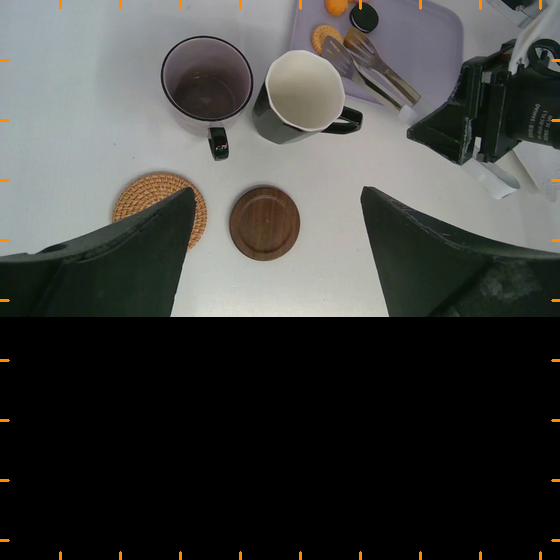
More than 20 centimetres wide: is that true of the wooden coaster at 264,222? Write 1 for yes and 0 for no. 0
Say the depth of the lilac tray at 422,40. roughly 48.0 centimetres
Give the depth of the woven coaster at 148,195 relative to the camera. roughly 32.1 centimetres
